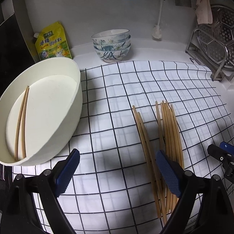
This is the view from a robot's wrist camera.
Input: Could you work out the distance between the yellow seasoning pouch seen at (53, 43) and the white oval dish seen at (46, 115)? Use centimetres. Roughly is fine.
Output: Approx. 29 cm.
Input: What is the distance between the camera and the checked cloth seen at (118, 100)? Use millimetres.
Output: Approx. 253 mm.
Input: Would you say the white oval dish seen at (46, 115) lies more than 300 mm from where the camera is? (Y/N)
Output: N.
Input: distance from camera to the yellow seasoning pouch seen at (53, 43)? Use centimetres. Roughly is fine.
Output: Approx. 29 cm.
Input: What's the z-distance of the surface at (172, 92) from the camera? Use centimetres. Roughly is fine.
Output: Approx. 27 cm.
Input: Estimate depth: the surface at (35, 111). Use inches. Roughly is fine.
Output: Approx. 9 in.
